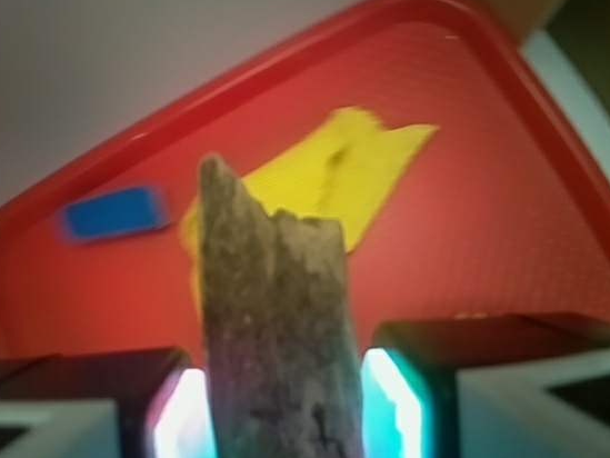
The surface at (609, 92) and the surface at (507, 113): distance?
1: 46 millimetres 2: 31 millimetres 3: 21 millimetres 4: 68 millimetres
4
Guess how far the surface at (507, 113) is from the lens.
1: 488 millimetres 2: 343 millimetres 3: 692 millimetres 4: 242 millimetres
4
Depth estimate for the surface at (369, 312), please.
1: 114 millimetres 2: 461 millimetres 3: 229 millimetres
3
Is the surface at (282, 3) farther from the camera than the surface at (43, 56), or is it the other way around?
1: the surface at (43, 56) 2: the surface at (282, 3)
2
What distance is there between the surface at (399, 96) and the surface at (369, 312)?
1: 308 millimetres 2: 145 millimetres 3: 654 millimetres
2
How far from the surface at (282, 3) is the surface at (432, 235)?
1: 171 millimetres 2: 294 millimetres
1
What's the distance to the surface at (609, 92) from the camera position?
1: 227 millimetres 2: 400 millimetres 3: 702 millimetres 4: 129 millimetres
1
